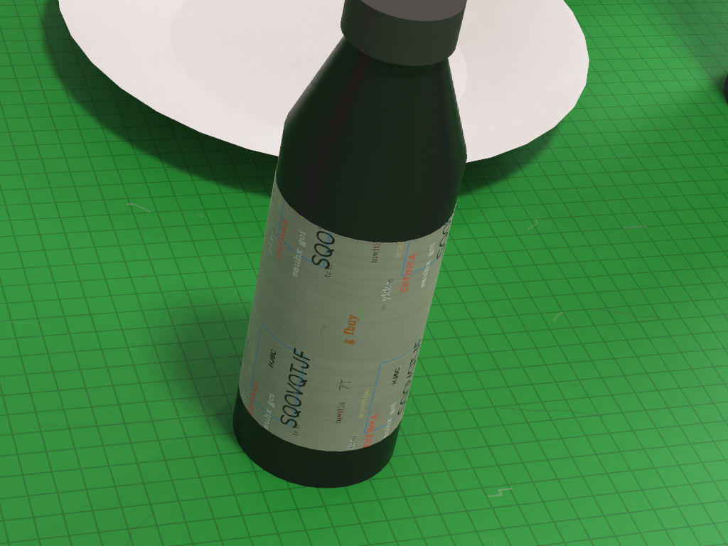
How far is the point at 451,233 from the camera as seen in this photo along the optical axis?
0.655 m

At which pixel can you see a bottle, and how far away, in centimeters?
(353, 247), 49.3 centimeters

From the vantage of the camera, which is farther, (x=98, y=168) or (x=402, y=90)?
(x=98, y=168)

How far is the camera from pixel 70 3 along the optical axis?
689 millimetres

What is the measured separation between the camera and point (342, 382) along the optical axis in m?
0.522

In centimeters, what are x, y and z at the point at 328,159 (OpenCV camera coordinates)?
(-0.9, -2.9, 48.3)

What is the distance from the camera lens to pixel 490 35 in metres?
0.746

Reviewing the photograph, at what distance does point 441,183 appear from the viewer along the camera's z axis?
490mm

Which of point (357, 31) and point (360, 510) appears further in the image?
point (360, 510)

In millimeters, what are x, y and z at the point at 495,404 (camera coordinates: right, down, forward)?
(41, 41, 589)

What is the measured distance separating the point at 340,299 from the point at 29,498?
0.343 ft

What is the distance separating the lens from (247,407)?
1.791 feet

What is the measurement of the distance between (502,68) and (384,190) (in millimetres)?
257

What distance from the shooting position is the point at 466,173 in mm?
685

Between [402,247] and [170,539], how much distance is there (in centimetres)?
10.6

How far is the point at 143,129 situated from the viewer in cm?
67.2

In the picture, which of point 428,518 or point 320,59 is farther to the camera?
point 320,59

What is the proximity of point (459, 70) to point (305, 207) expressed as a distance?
0.824ft
